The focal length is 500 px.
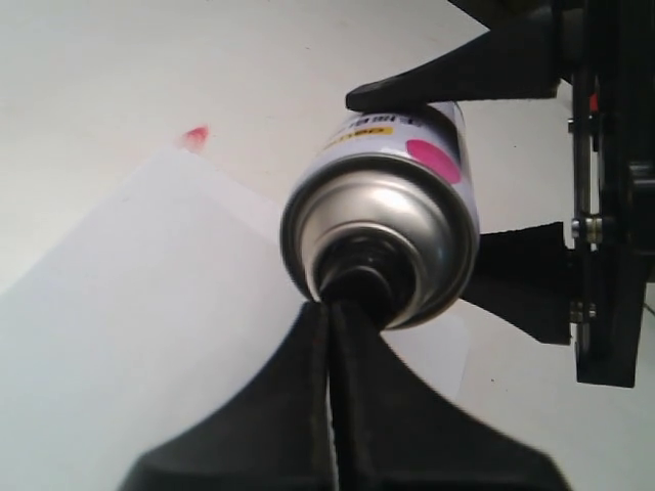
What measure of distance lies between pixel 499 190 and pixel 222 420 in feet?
1.40

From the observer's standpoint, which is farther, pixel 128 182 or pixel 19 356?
pixel 128 182

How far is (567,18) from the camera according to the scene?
152 millimetres

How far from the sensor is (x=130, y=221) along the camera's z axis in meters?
0.28

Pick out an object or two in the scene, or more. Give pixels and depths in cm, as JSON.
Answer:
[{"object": "paper", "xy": [134, 308], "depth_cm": 25.0}, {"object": "black nozzle", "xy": [363, 270], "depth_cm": 12.6}, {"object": "spray can", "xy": [409, 195], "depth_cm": 13.6}]

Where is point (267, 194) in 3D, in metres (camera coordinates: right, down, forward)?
(-0.039, -0.019, 0.334)

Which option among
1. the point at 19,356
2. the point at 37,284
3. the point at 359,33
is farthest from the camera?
the point at 359,33

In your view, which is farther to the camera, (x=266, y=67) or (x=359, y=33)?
(x=359, y=33)

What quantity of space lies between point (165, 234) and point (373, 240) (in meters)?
0.18

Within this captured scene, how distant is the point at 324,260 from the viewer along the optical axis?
136 mm

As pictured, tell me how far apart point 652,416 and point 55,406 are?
0.38 m

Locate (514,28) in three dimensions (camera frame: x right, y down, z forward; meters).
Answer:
(0.057, -0.059, 0.153)

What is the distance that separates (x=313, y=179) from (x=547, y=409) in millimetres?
265

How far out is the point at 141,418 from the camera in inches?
8.76

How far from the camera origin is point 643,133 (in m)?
0.14

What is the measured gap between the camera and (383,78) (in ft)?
1.60

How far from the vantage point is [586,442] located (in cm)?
32.0

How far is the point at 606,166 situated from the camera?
16.3 centimetres
